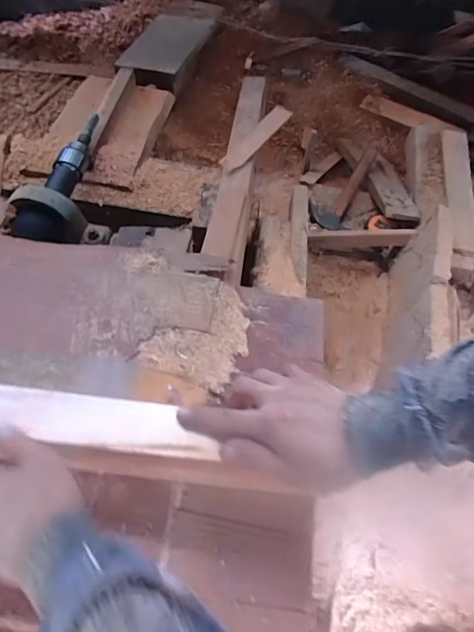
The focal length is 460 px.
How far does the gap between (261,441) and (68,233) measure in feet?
1.948

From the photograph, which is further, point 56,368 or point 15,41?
point 15,41

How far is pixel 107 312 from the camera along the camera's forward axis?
587 millimetres

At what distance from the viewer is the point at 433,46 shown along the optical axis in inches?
60.04

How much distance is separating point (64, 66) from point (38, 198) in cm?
107.0

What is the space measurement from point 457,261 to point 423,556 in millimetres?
567

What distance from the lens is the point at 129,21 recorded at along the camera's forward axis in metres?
1.640

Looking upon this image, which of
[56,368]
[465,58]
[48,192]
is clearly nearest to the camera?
[56,368]

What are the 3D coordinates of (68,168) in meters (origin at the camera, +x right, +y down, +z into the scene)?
(-0.331, -0.299, 0.877)

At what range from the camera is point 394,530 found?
95.0 centimetres

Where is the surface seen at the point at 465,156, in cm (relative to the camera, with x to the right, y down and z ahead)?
(49.6, -35.4, 94.8)

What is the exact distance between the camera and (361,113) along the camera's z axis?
4.711 feet

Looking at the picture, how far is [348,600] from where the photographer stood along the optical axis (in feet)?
3.010

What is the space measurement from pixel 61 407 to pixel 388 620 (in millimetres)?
786

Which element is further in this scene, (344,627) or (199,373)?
(344,627)

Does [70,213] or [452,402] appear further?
[70,213]

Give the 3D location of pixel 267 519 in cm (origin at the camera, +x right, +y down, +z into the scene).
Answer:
(3.1, 19.3, 48.8)

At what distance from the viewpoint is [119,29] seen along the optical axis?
5.461 ft

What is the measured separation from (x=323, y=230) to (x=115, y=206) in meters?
0.448

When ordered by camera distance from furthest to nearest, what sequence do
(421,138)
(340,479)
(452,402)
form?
(421,138)
(340,479)
(452,402)

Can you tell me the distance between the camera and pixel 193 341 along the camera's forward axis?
56.8 cm

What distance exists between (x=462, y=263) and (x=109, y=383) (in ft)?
2.291

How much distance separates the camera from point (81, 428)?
437mm
